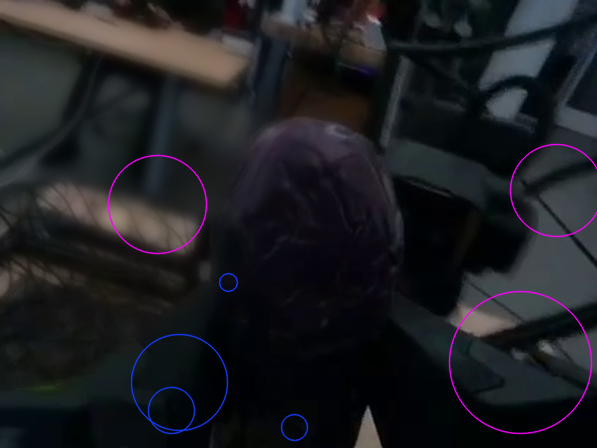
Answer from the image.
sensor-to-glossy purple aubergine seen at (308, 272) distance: 8 cm
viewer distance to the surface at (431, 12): 38 cm
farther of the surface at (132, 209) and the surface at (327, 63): the surface at (327, 63)
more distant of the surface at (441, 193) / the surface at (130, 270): the surface at (130, 270)
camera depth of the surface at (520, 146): 25 cm
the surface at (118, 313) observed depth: 48 cm
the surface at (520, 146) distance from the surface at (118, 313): 40 cm
